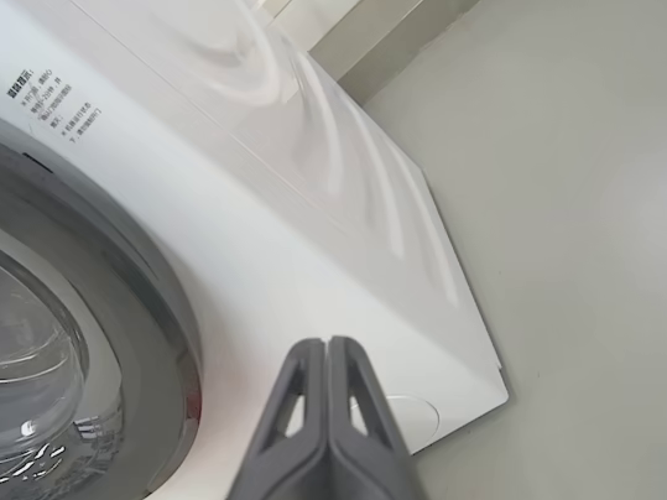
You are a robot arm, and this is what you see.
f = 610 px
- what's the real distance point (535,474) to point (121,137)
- Approximately 43.8cm
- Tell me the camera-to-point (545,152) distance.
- Approximately 77.6cm
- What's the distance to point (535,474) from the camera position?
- Approximately 53.0cm
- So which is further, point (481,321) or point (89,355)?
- Point (481,321)
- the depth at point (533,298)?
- Approximately 65.2cm
